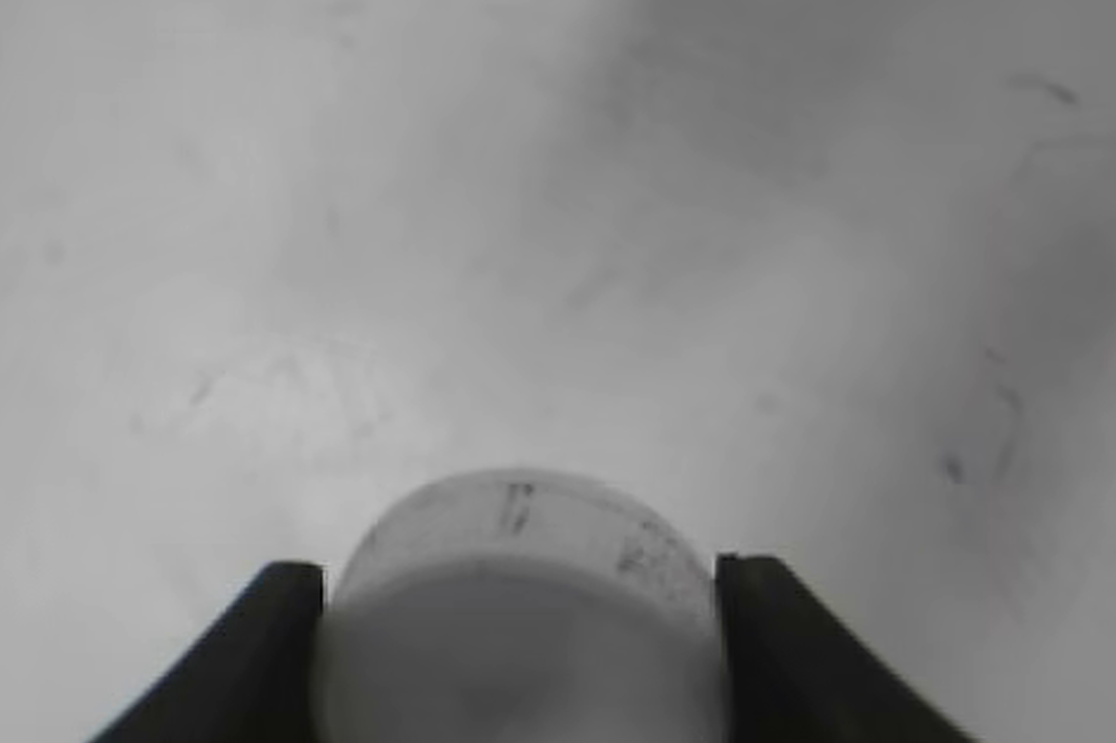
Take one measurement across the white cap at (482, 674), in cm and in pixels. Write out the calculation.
Actual size ~ 3.6 cm
Opposite edges: (314, 674), (723, 674)
Apparent size = 723 - 314 = 409 px
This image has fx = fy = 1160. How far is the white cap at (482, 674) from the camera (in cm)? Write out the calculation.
Depth = focal length * actual size / apparent size = 1160 * 3.6 / 409 = 10.2 cm
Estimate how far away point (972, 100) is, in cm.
18.0
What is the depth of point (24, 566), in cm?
20.7
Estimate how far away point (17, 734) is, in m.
0.216
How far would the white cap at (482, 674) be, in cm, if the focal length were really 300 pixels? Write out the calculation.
Depth = focal length * actual size / apparent size = 300 * 3.6 / 409 = 2.6 cm
